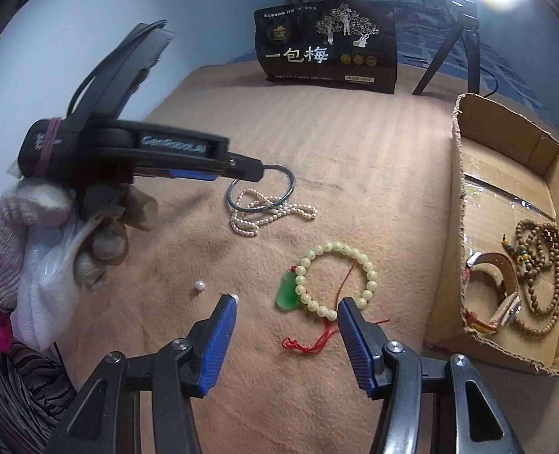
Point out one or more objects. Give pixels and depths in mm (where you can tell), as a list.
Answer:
- watch [500,298]
- tripod [472,54]
- black snack bag [328,45]: 283 mm
- wooden bead necklace [545,274]
- pale bead bracelet [335,276]
- cardboard box [511,156]

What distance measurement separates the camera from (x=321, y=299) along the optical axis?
0.536ft

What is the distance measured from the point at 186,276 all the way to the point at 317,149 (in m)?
0.189

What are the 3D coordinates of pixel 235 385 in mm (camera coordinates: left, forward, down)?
(33, 142, 116)

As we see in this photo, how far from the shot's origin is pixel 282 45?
1.013ft

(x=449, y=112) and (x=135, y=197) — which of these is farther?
(x=449, y=112)

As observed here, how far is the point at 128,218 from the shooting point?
0.130m

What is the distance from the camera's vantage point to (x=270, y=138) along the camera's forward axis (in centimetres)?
28.2

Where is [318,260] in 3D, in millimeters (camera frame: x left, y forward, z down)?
(-30, 180, 26)

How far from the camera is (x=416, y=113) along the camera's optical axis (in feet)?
0.847

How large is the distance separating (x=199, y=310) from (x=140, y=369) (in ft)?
0.397

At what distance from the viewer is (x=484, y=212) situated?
0.156 metres

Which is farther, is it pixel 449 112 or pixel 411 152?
pixel 449 112

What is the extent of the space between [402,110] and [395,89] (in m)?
0.078

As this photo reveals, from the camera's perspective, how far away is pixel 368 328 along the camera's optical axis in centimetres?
8.7

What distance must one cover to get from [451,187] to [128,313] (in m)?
0.354

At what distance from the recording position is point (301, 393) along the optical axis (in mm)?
130

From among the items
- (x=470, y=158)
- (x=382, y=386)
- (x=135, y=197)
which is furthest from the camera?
(x=470, y=158)
